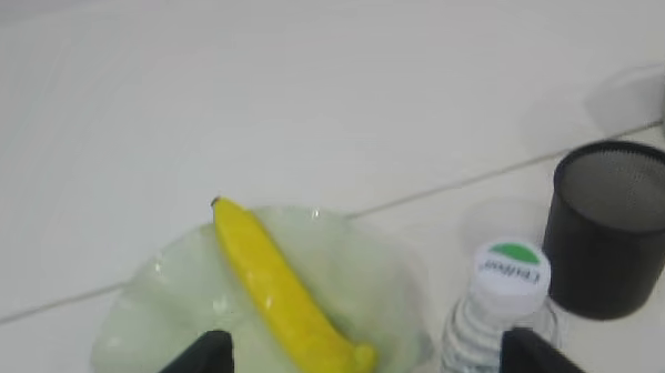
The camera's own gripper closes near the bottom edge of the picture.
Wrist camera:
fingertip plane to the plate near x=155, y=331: 24 centimetres
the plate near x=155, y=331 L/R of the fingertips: left
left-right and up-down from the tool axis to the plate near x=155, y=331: left 15 centimetres, down 14 centimetres
